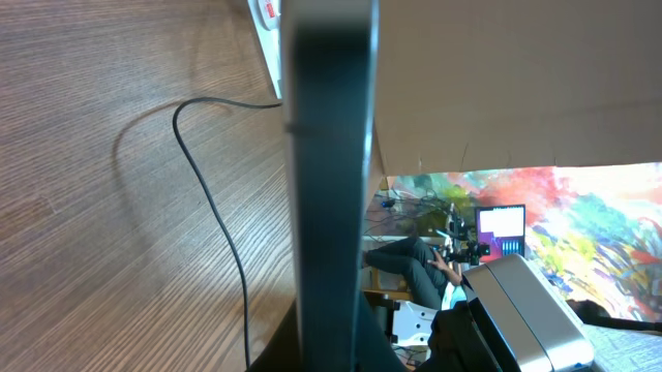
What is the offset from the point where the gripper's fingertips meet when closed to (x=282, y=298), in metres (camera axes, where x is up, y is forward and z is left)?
(-0.143, 0.438, 0.076)

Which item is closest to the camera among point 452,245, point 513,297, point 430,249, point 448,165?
point 513,297

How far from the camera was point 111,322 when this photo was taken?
0.296 meters

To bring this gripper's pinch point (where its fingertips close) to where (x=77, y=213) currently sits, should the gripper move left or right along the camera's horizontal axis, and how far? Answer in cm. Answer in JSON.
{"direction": "left", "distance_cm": 20.8}

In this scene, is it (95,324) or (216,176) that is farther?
(216,176)

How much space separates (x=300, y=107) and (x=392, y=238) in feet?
8.091

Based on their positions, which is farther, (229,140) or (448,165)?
(448,165)

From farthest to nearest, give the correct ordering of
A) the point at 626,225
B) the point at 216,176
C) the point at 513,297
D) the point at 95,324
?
the point at 626,225, the point at 216,176, the point at 95,324, the point at 513,297

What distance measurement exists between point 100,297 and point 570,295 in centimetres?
345.6

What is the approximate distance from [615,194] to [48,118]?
3059mm

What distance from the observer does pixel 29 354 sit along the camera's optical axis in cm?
24.4

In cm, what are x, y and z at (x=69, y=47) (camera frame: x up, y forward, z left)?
(11.5, 27.1, 21.4)

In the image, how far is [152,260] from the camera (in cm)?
33.3

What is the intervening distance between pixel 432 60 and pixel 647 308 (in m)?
3.269

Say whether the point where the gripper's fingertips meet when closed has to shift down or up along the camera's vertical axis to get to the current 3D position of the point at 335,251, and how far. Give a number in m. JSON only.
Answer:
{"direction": "up", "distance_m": 0.024}

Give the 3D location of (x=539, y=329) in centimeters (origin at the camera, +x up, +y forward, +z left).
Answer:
(-4.7, 10.9, -6.8)

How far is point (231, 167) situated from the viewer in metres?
0.435

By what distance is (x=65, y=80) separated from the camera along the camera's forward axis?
26.8cm

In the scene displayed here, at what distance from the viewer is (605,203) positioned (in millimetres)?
2385

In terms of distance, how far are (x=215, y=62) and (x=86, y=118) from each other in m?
0.175

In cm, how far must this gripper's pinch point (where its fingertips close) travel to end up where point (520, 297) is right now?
7.3

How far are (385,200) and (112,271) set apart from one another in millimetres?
2459

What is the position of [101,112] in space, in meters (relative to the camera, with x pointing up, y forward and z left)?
(0.066, 0.292, 0.202)

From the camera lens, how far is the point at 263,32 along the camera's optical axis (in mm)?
481

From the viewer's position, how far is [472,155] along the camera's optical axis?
897mm

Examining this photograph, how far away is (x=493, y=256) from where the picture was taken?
96.10 inches
